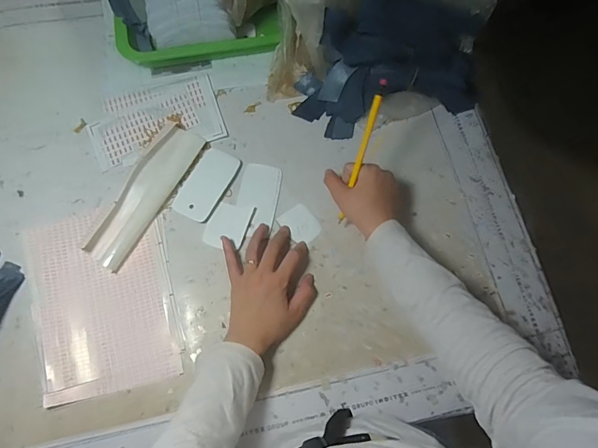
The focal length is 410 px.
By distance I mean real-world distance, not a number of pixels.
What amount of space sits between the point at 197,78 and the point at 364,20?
24.9 centimetres

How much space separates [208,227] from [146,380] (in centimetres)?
19.4

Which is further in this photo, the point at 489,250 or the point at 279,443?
the point at 489,250

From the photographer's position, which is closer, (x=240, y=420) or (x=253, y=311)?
(x=240, y=420)

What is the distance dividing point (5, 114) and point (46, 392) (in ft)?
1.267

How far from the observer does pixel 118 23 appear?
1.884ft

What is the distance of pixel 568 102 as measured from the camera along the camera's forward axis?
4.912 ft

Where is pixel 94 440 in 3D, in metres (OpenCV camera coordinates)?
(-0.225, 0.238, 0.448)

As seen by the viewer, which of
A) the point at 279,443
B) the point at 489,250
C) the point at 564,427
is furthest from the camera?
the point at 489,250

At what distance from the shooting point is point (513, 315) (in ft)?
1.665

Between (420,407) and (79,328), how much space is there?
40.6cm

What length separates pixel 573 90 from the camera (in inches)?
57.69

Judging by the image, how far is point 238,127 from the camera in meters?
0.577

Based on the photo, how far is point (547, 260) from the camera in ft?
5.263

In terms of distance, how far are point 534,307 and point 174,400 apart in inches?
17.75

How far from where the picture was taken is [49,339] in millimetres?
469

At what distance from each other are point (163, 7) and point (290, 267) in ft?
1.291

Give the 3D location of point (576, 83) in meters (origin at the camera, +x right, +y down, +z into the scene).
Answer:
(0.989, -0.500, 1.449)

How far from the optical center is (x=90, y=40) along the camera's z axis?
0.611 metres

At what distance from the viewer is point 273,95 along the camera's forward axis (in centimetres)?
58.8

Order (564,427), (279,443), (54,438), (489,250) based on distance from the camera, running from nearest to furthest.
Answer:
(564,427)
(279,443)
(54,438)
(489,250)

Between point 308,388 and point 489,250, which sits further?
point 489,250

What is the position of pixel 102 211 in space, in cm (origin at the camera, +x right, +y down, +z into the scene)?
(-25.2, -1.6, 52.3)
